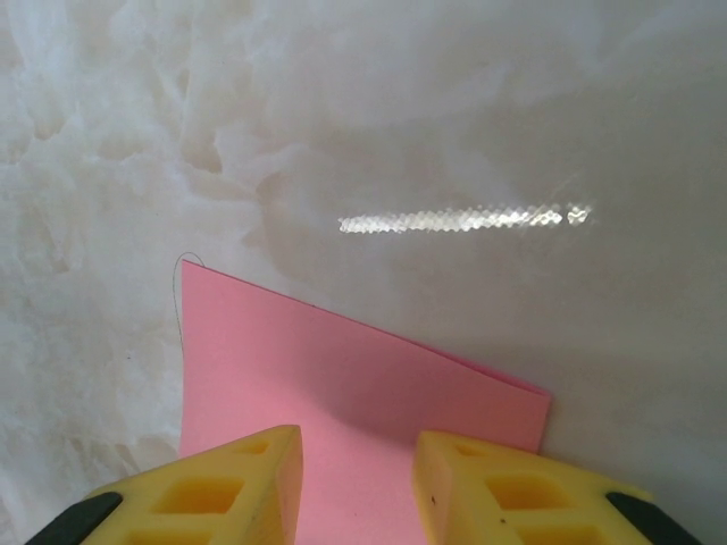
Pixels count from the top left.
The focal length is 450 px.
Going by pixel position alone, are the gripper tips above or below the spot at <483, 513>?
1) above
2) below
1)
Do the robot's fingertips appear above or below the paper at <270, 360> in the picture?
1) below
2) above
1)
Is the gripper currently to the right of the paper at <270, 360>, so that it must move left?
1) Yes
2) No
1)
